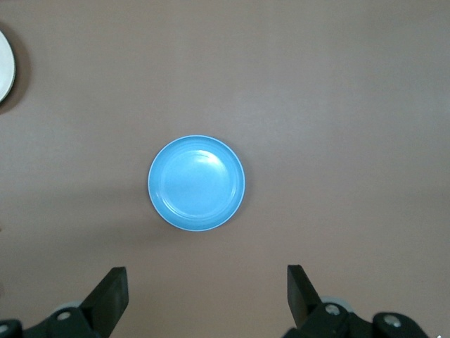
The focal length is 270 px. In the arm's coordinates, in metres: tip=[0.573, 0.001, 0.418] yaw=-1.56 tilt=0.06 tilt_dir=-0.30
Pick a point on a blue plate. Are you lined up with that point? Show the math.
Blue plate: at (195, 183)
Where the gripper would land: (216, 186)
Offset right in the picture ≈ -0.043 m
Offset up in the picture ≈ 0.007 m
Picture right, in the arm's axes = (cos(yaw), sin(yaw)) = (cos(-1.56), sin(-1.56)) = (0.011, -1.000)
Picture up, in the arm's axes = (-sin(yaw), cos(yaw)) = (1.000, 0.011)
Move = offset right · picture right + offset up · picture up = -0.043 · (0.011, -1.000) + 0.007 · (1.000, 0.011) = (0.007, 0.043) m
Target = tip + move = (0.573, 0.001) + (0.007, 0.043) = (0.580, 0.044) m
Length of the move = √(0.007² + 0.043²) = 0.044 m
Lined up (within 0.02 m)? 0.044 ≥ 0.02, so no
